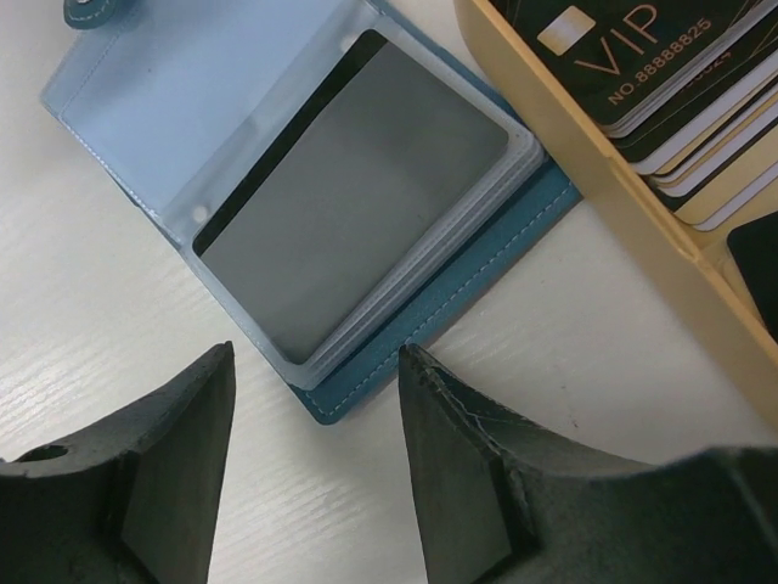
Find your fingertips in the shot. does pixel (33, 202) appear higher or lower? higher
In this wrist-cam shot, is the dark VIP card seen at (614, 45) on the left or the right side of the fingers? right
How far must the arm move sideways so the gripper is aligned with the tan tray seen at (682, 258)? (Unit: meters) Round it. right 0.07 m
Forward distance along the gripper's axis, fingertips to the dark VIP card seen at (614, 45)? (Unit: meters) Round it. 0.04 m
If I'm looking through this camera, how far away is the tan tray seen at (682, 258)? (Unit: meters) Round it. 0.10 m
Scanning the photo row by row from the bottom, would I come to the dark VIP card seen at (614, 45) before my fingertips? no
